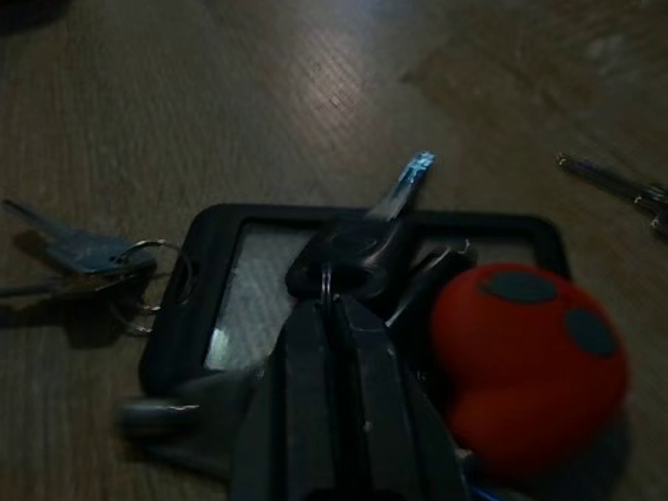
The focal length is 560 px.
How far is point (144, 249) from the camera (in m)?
0.177
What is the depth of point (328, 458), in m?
0.067
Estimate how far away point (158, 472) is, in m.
0.127
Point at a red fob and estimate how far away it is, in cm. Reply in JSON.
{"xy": [531, 352], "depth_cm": 10.9}
